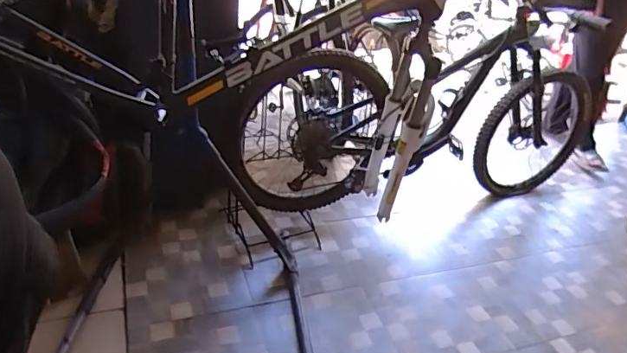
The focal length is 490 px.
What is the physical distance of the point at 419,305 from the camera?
172.8 cm

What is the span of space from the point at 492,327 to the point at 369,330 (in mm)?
443

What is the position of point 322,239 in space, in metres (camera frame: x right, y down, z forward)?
(0.036, 0.255, 1.996)

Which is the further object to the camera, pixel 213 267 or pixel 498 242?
pixel 498 242

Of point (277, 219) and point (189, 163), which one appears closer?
point (189, 163)

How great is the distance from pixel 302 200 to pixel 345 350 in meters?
0.666

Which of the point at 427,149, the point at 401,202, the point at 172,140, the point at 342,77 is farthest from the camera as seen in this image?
the point at 342,77

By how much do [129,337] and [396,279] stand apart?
0.941 meters

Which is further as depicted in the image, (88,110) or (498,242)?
(498,242)

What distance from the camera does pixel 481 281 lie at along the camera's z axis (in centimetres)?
187.1

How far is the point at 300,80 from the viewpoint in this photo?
259.4cm

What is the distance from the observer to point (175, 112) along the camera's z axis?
1.175m

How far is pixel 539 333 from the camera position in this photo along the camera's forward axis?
1687mm

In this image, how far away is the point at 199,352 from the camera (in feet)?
4.851

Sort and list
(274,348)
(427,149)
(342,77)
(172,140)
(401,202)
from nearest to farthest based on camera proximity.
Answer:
(274,348), (172,140), (427,149), (401,202), (342,77)

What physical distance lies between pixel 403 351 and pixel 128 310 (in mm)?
887

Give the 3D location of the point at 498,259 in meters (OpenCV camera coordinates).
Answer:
(0.761, 0.339, 1.993)

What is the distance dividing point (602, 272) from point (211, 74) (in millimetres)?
1818

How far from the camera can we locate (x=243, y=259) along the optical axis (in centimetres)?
184.2

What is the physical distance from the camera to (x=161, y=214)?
6.753ft

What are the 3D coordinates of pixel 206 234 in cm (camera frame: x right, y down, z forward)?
(-42.2, 22.7, 194.7)

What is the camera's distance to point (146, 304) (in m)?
1.612

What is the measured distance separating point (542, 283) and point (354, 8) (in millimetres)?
1438
